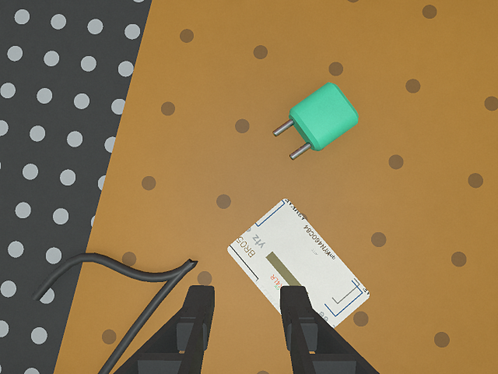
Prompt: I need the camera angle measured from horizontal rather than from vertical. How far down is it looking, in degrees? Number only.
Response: 87

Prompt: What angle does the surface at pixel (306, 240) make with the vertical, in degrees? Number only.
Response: 90

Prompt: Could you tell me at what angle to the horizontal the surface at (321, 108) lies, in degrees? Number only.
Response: 0

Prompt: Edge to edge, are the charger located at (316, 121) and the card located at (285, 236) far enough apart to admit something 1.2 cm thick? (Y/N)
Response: Y

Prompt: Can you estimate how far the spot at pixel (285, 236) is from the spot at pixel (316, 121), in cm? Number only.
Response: 7.8

